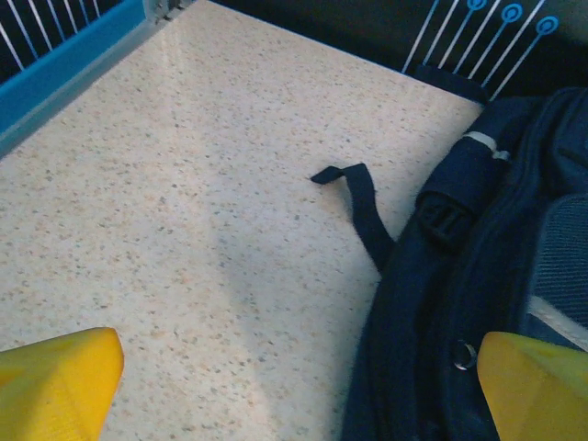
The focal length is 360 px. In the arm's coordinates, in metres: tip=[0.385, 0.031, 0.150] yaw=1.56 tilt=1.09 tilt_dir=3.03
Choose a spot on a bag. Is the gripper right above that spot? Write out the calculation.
Bag: pixel (489, 256)
Spot straight below the gripper: (251, 412)
Error right in the image ~ 0.117 m
Error up in the image ~ 0.072 m
Image right, in the arm's axes = (cos(yaw), sin(yaw)) = (cos(1.56), sin(1.56)) = (0.011, 1.000)
Image up, in the arm's axes = (-sin(yaw), cos(yaw)) = (-1.000, 0.011)
Move = error right * image right + error up * image up = 0.117 * (0.011, 1.000) + 0.072 * (-1.000, 0.011) = (-0.071, 0.118) m
Goal = tip + move = (0.385, 0.031) + (-0.071, 0.118) = (0.314, 0.149) m
Length of the move = sqrt((-0.071)**2 + 0.118**2) = 0.138 m
Lined up (within 0.02 m)? 0.138 >= 0.02, so no
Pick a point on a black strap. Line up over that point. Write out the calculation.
Black strap: pixel (370, 229)
Spot straight below the gripper: (251, 412)
Error right in the image ~ 0.083 m
Error up in the image ~ 0.132 m
Image right, in the arm's axes = (cos(yaw), sin(yaw)) = (cos(1.56), sin(1.56)) = (0.011, 1.000)
Image up, in the arm's axes = (-sin(yaw), cos(yaw)) = (-1.000, 0.011)
Move = error right * image right + error up * image up = 0.083 * (0.011, 1.000) + 0.132 * (-1.000, 0.011) = (-0.131, 0.084) m
Goal = tip + move = (0.385, 0.031) + (-0.131, 0.084) = (0.254, 0.115) m
Length of the move = sqrt((-0.131)**2 + 0.084**2) = 0.156 m
Lined up to begin with (within 0.02 m)? 0.156 >= 0.02, so no
